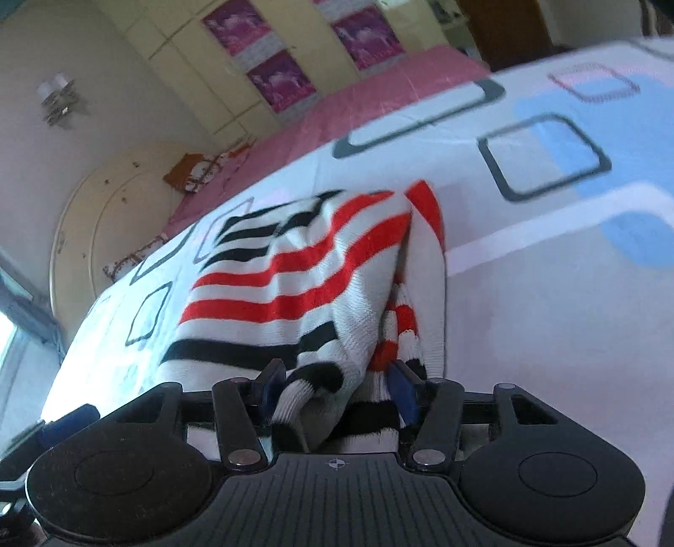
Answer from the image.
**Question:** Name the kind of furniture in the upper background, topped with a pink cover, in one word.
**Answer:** Bed

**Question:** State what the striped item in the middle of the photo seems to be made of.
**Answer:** Knitted fabric

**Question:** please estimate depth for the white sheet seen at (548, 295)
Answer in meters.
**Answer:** 0.14 m.

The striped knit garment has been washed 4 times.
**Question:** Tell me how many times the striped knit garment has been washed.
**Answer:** 4 times

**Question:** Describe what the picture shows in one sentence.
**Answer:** A black gripper is positioned at a folded white knit garment with red and black stripes, lying on a pale patterned sheet in a bedroom.

